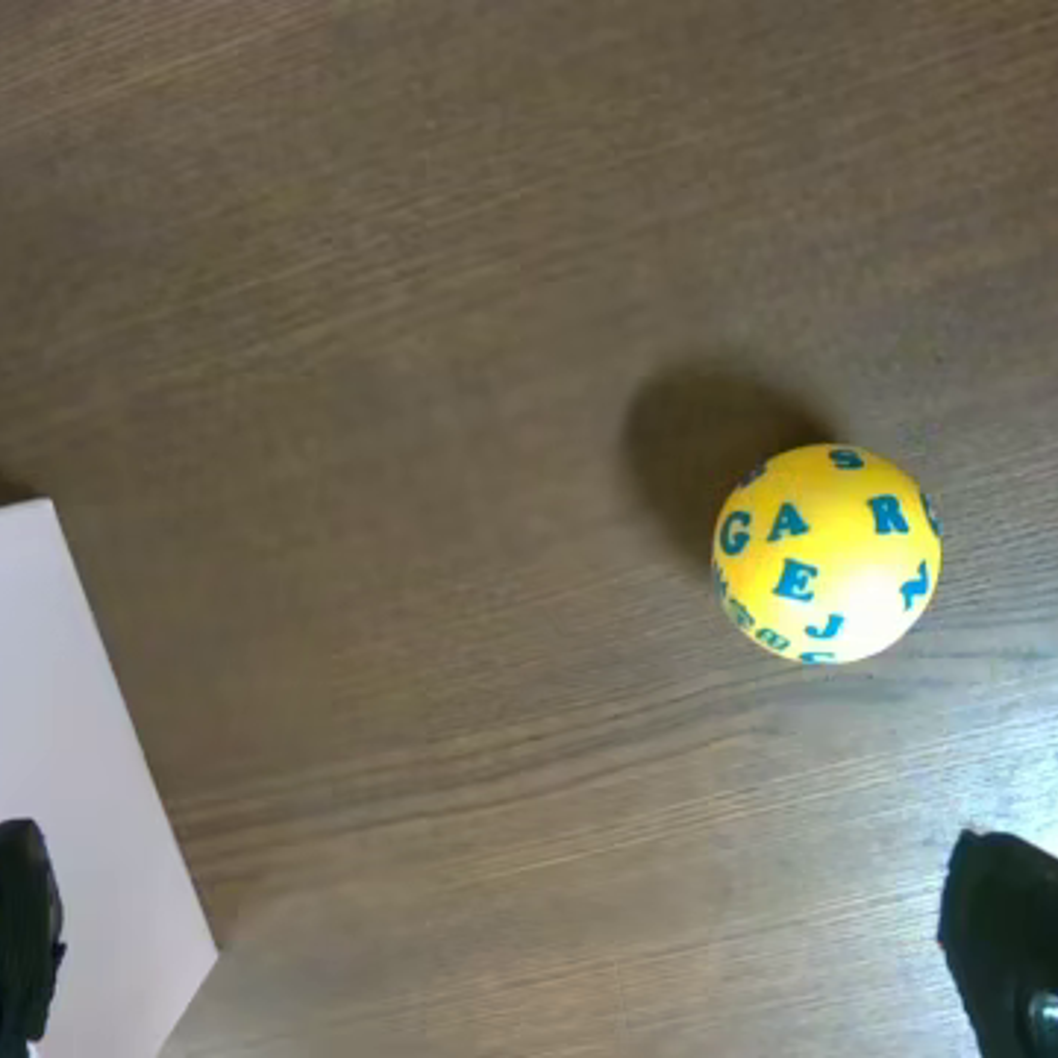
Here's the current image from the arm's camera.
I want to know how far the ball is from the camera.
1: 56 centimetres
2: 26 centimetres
2: 26 centimetres
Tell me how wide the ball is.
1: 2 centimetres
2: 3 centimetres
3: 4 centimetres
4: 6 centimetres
4: 6 centimetres
